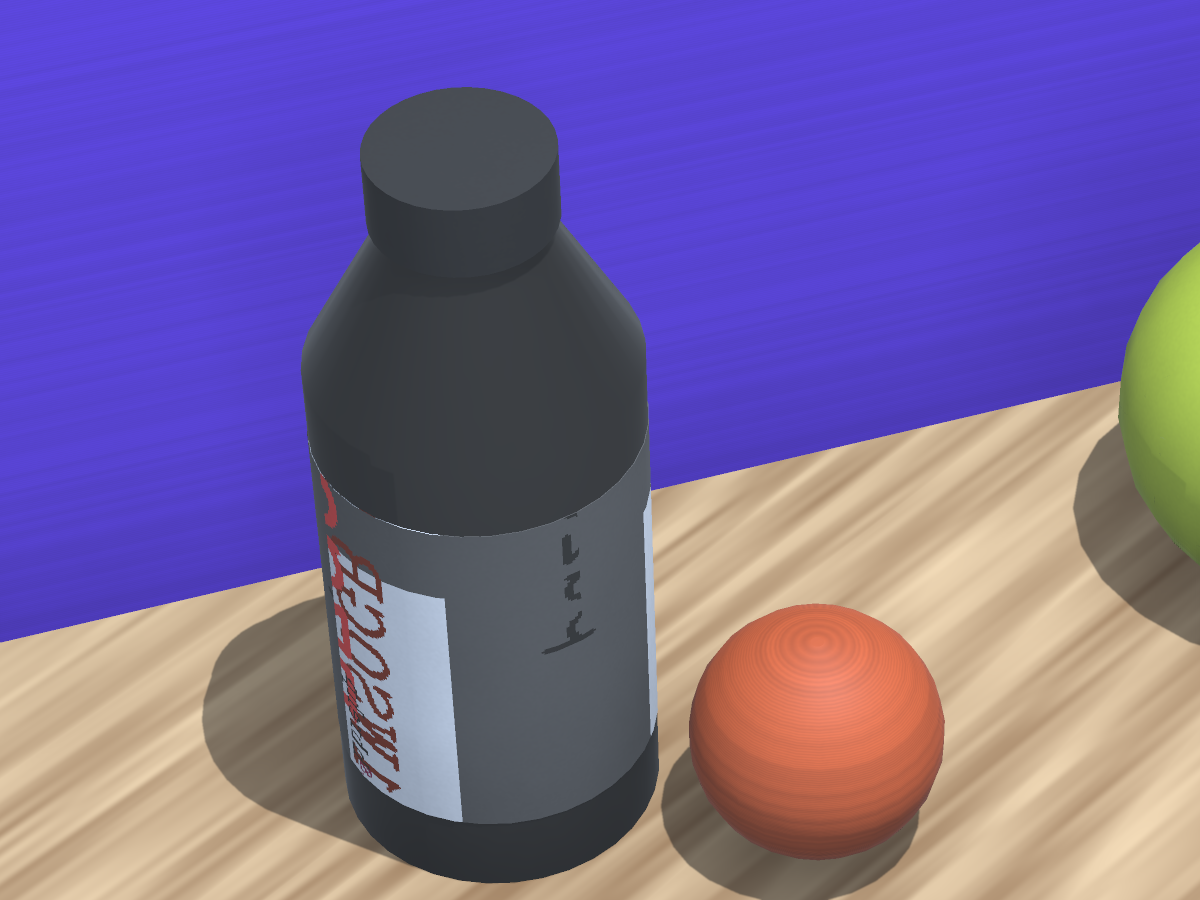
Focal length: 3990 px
Q1. what is distance of the bottle at (x=483, y=505) to the camera
A rough figure will do. Tell me briefly.
A1. Estimated at 24 in.

Q2. The ball at (x=816, y=732): more than 40 in from the lens or not? Yes or no?
A2. no

Q3. What's the range from the camera to the point at (x=355, y=210)? A rough figure will do. Answer in a sentence.
A3. It's about 27 in away.

Q4. Range to the point at (x=919, y=456)? A rough figure will do. Tell me briefly.
A4. Depth: 29 in.

Q5. How far from the camera would you say the point at (x=463, y=395) is? A rough figure will do. Answer in a sentence.
A5. It's roughly 24 in from the lens.

Q6. Give me the depth of the point at (x=170, y=54). A rough figure will do. Tell me briefly.
A6. 25 in from the camera.

Q7. depth of the point at (x=361, y=60)
A rough figure will do. Tell me briefly.
A7. About 26 in.

Q8. Tell me the distance from the viewpoint to the point at (x=709, y=265). A rough figure will do. Tell me briefly.
A8. Estimated at 28 in.

